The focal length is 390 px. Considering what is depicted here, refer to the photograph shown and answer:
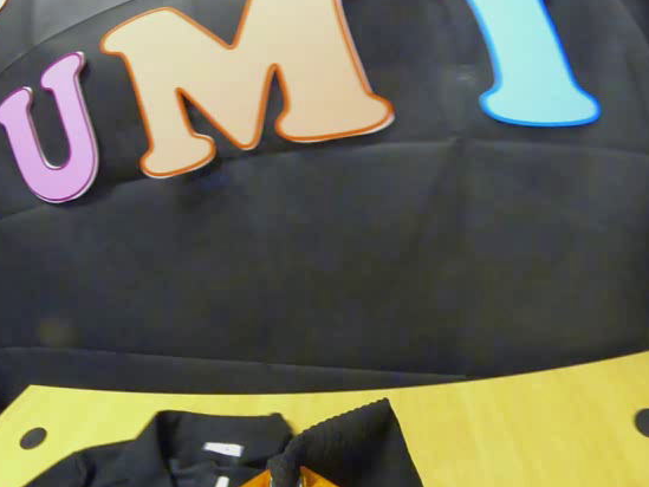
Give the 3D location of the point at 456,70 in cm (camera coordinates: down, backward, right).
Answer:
(-25.7, -43.0, 16.8)

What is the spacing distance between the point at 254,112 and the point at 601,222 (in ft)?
1.572

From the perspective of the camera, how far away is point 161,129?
19.96 inches

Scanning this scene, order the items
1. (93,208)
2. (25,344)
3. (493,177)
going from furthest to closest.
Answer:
(25,344), (93,208), (493,177)

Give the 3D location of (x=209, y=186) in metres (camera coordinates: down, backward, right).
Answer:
(-0.098, -0.533, -0.157)

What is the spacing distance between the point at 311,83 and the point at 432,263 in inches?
11.99

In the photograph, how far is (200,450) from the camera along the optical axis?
35.5cm

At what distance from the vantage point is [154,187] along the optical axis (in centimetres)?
54.8

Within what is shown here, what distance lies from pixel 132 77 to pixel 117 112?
0.073 m

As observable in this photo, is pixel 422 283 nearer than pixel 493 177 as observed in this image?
No

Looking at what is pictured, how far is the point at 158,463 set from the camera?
12.88 inches

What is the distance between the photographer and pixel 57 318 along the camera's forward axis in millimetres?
666

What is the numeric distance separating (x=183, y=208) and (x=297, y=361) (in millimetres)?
319

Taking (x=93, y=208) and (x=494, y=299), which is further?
(x=93, y=208)

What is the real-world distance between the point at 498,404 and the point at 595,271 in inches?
10.04

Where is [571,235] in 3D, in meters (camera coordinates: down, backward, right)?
(-0.034, -0.447, 0.327)

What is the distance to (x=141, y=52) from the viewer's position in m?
0.465

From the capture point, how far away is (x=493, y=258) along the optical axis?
482mm

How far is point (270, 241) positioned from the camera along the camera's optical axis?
0.542m

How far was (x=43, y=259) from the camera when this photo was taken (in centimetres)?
63.0

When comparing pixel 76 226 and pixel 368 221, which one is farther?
pixel 76 226

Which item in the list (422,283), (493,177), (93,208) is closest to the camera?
(493,177)

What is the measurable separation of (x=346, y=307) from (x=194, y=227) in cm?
25.9
